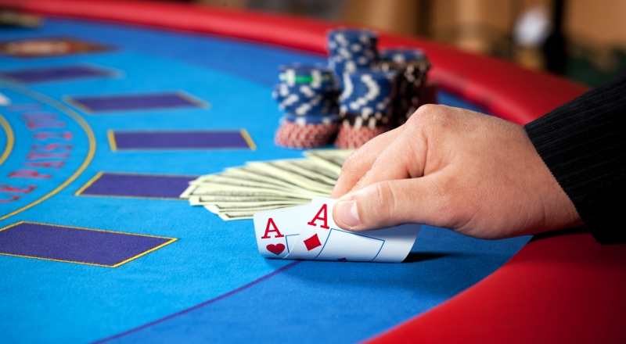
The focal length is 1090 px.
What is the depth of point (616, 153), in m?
0.501
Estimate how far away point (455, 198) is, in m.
0.508
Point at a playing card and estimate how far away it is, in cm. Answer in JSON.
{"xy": [348, 242], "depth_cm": 53.0}
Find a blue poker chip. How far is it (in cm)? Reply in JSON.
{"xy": [306, 75], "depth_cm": 75.0}
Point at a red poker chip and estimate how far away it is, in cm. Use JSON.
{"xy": [304, 134], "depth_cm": 74.2}
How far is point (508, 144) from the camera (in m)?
0.517
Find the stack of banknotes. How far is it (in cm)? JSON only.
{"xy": [268, 184], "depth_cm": 64.4}
